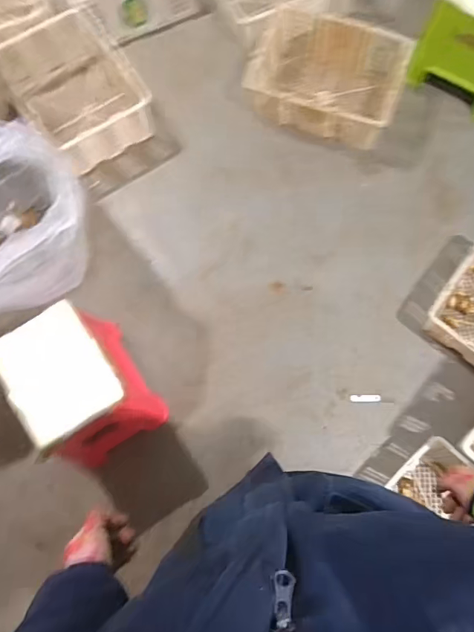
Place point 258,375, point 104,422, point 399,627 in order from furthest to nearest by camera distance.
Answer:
point 258,375
point 104,422
point 399,627

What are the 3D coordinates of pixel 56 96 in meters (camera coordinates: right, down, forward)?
(-0.619, -0.755, 1.667)

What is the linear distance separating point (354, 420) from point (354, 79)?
3.871 ft

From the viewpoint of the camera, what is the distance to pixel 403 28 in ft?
5.75

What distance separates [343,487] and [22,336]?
2.871 feet

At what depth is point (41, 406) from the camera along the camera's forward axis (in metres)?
1.04

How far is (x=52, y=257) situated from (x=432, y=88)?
1284 millimetres

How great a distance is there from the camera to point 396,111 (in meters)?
1.45

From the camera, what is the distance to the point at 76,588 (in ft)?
1.66

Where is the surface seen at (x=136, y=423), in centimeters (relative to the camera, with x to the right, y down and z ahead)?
(-27.6, 30.1, 122.7)

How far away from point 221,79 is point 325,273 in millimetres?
763

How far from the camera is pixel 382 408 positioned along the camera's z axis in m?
1.24

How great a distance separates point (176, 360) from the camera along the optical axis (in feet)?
4.46

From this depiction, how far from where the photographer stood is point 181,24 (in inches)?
65.36

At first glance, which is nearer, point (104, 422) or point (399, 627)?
point (399, 627)

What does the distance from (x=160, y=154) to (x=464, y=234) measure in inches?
39.90

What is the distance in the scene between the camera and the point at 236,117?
1.55 meters

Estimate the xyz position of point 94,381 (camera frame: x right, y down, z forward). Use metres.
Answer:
(-0.324, 0.154, 1.036)

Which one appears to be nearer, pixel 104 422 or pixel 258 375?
pixel 104 422

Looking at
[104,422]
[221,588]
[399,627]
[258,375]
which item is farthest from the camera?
[258,375]

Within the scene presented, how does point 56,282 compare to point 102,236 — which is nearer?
point 56,282

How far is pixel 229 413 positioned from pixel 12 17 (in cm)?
150.6

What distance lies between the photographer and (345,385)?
4.202ft
